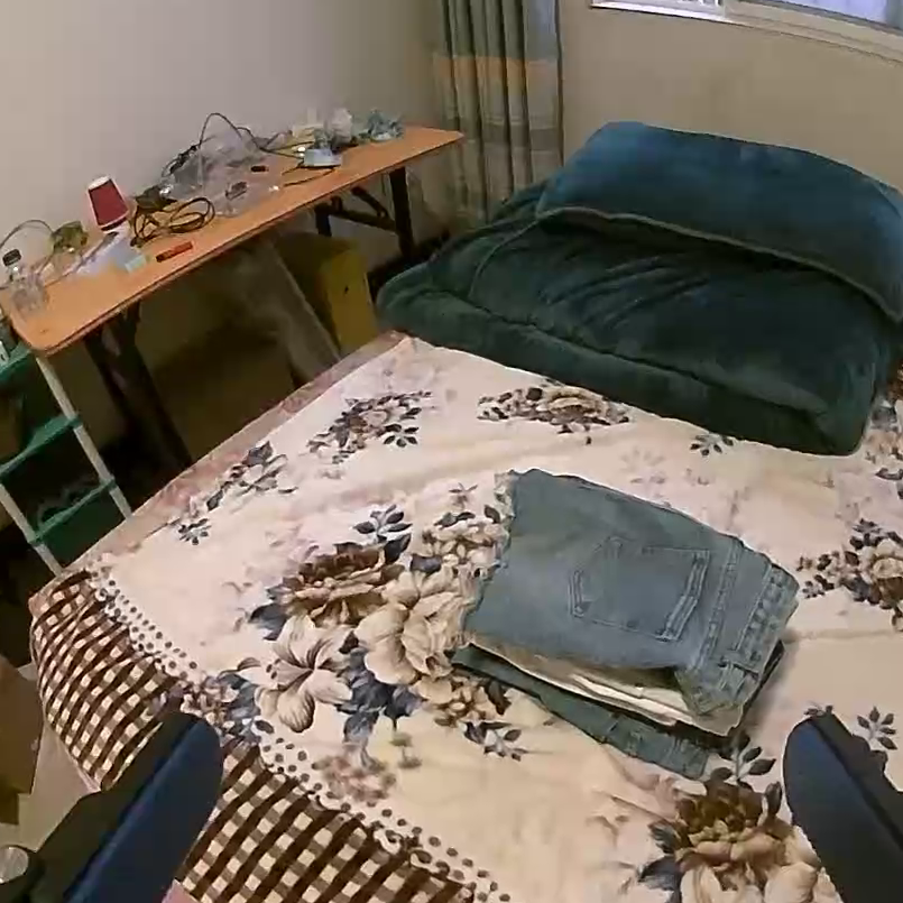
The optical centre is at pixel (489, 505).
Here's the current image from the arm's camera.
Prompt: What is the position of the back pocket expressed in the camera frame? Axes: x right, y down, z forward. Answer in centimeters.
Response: (13.5, 6.9, 67.0)

